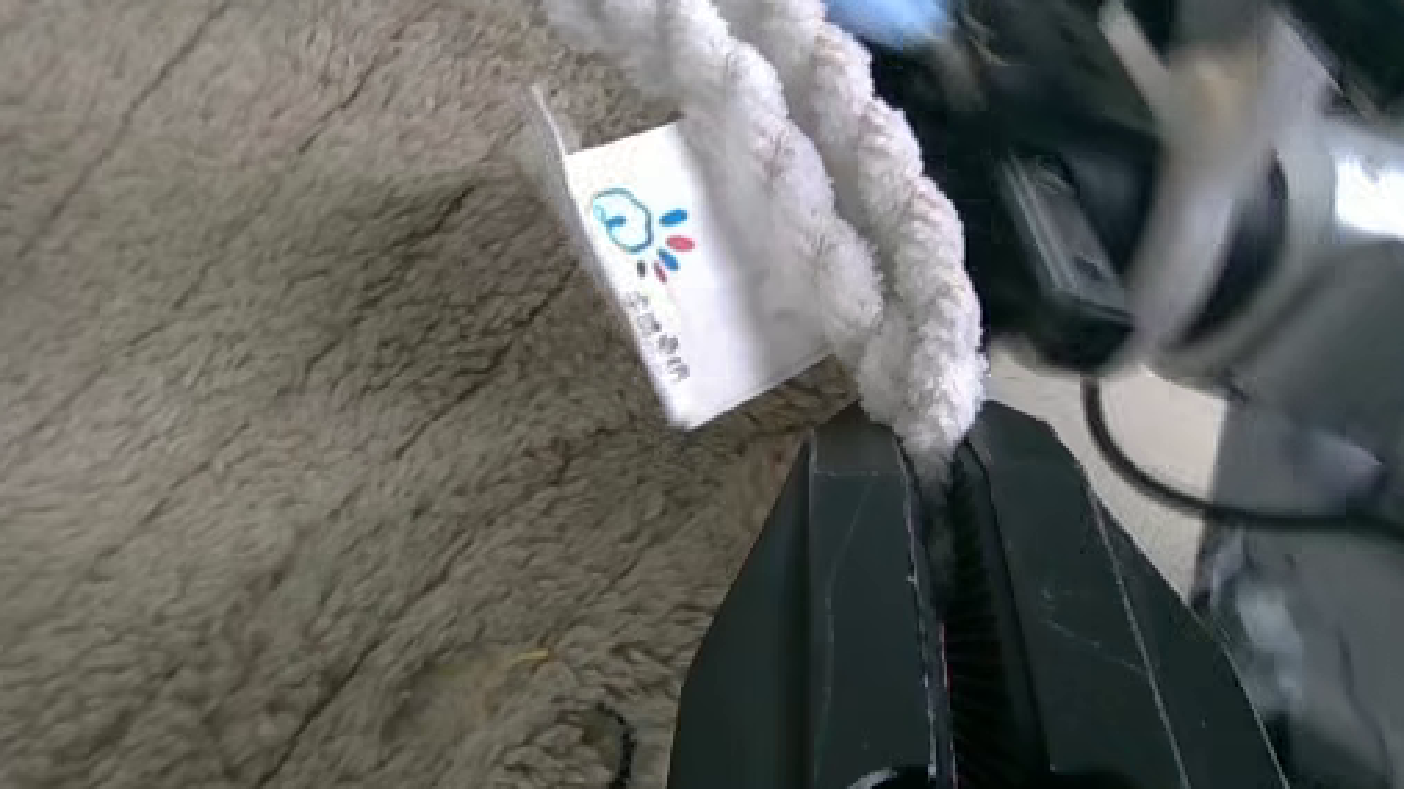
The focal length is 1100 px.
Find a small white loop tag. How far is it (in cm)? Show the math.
Pixel: (724, 330)
Edge pixels: (597, 272), (729, 202)
Span in the image = √((729 − 597)² + (272 − 202)²) = 149 px
Physical span ≈ 1.4 cm
Depth = focal length × physical span / span in the image = 1100 × 1.4 / 149 = 10.3 cm
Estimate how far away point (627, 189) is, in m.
0.102
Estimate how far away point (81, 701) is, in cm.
8.8
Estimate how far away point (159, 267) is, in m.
0.100
